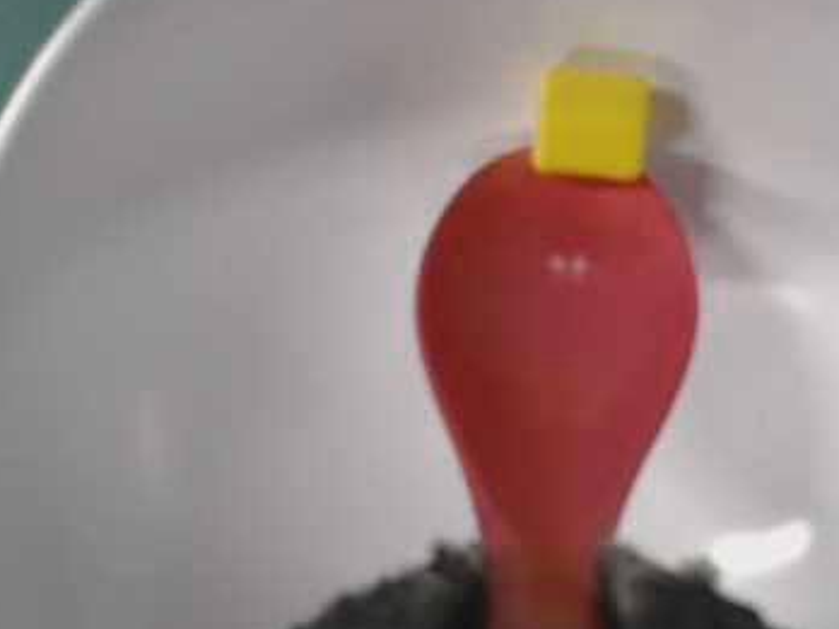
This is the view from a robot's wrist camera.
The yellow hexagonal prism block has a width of 0.5 inches.
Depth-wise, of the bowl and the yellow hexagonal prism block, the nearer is the yellow hexagonal prism block.
